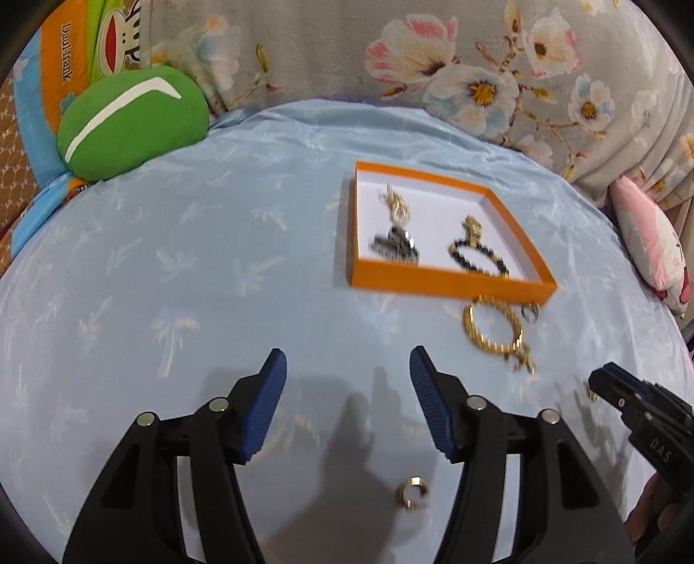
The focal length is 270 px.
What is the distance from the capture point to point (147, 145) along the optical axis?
346 millimetres

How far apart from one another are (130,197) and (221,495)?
411mm

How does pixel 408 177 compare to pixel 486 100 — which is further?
pixel 486 100

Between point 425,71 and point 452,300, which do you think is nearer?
point 452,300

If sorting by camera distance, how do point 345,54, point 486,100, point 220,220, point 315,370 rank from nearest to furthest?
point 315,370 → point 220,220 → point 345,54 → point 486,100

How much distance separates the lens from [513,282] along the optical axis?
0.201m

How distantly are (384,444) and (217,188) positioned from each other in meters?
0.336

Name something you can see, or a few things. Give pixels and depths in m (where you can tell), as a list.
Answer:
- orange tray (446,284): 0.204 m
- green cushion (130,126)
- floral blanket (433,65): 0.390 m
- gold ring (414,492)
- black bead bracelet (477,256)
- gold chain bracelet (492,325)

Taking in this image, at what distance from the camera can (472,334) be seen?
0.621 feet

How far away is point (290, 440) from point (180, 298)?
0.135 m

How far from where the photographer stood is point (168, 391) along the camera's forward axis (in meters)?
0.129

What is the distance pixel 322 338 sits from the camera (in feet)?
0.577

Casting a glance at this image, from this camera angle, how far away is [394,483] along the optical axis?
11.3 cm

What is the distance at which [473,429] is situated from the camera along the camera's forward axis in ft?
0.206

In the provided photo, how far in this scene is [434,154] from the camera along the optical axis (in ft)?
1.444

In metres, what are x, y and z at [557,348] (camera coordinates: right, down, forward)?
(0.200, 0.063, 0.189)

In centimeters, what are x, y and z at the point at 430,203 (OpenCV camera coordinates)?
(11.3, -10.6, 33.6)

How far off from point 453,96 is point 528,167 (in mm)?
243
